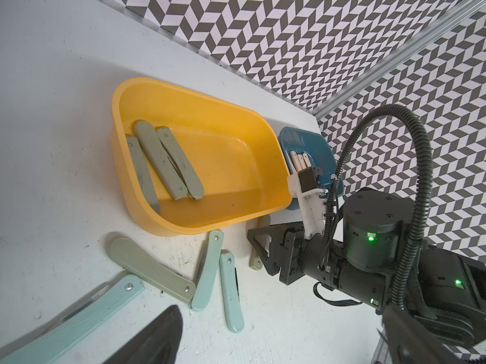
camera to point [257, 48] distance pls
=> Maybe 47.4 cm.
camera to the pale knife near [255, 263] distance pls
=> Maybe 32.5 cm.
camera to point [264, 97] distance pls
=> Maybe 53.7 cm.
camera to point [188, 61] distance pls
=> Maybe 39.2 cm.
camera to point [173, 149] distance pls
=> Maybe 29.8 cm.
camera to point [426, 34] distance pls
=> Maybe 53.0 cm.
